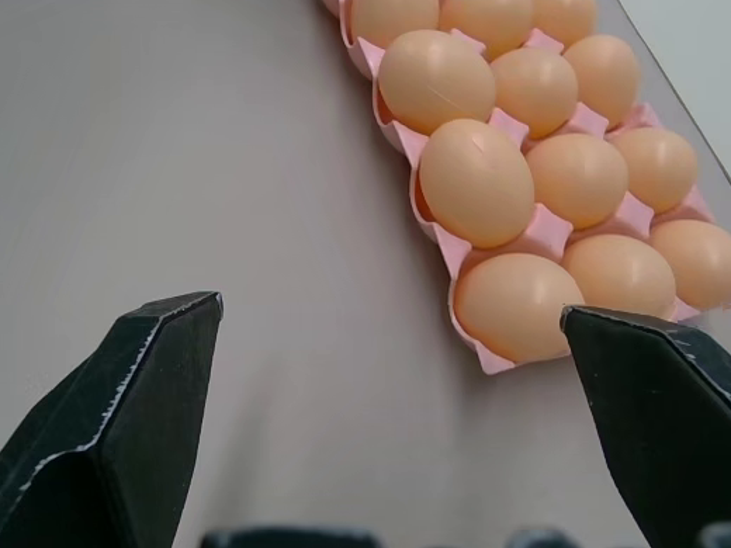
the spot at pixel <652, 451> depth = 76 millimeters
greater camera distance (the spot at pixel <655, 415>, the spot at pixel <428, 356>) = The spot at pixel <428, 356>
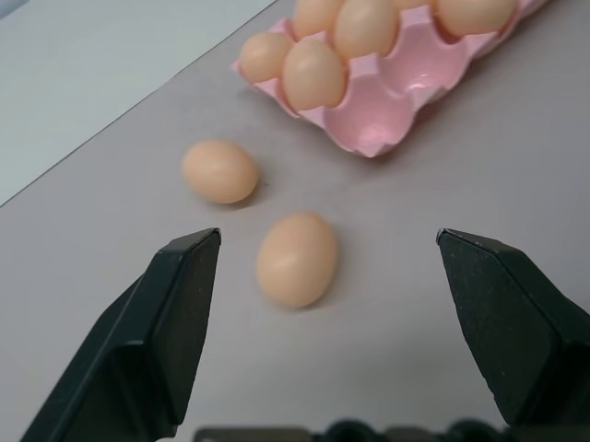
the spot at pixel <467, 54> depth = 198 millimeters
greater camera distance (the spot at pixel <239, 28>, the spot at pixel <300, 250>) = The spot at pixel <239, 28>
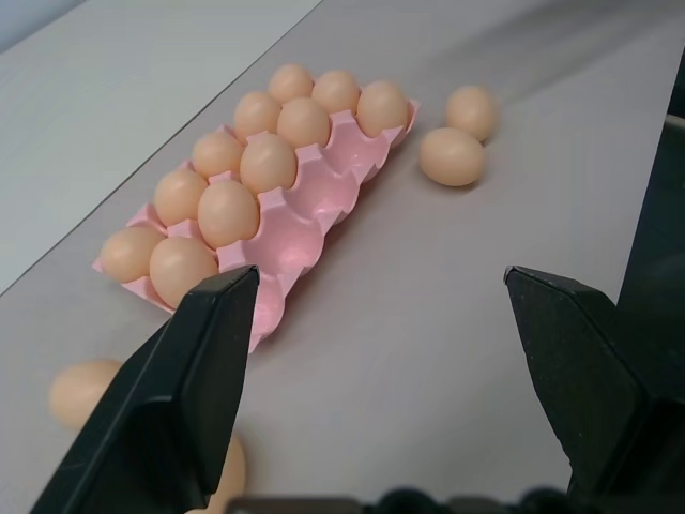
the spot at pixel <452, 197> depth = 290 millimeters
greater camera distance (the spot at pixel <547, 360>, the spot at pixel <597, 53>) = The spot at pixel <597, 53>
